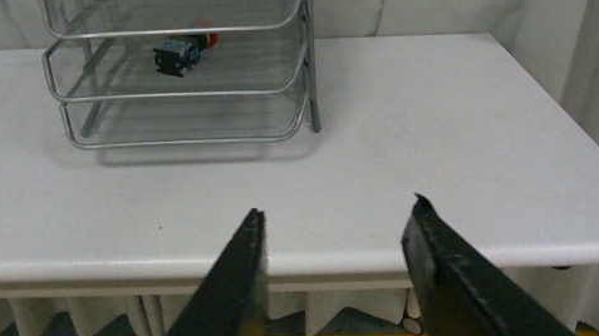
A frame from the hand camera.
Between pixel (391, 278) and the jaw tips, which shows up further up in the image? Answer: The jaw tips
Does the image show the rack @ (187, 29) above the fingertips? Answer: Yes
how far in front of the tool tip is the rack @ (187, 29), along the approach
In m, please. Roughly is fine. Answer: 0.37 m
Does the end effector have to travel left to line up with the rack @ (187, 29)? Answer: Yes
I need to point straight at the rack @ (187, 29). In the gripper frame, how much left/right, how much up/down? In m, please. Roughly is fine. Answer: Left by 0.09 m and down by 0.11 m
